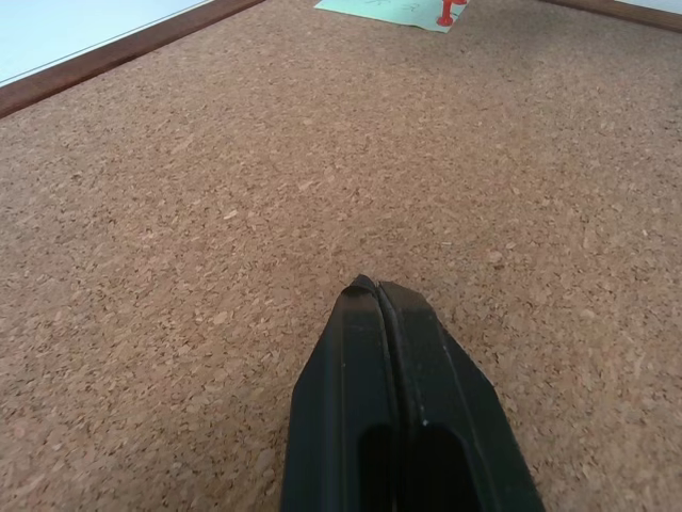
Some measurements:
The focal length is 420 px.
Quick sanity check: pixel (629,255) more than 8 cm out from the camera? yes
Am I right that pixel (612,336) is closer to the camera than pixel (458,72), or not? yes
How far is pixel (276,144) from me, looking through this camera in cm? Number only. 15.0
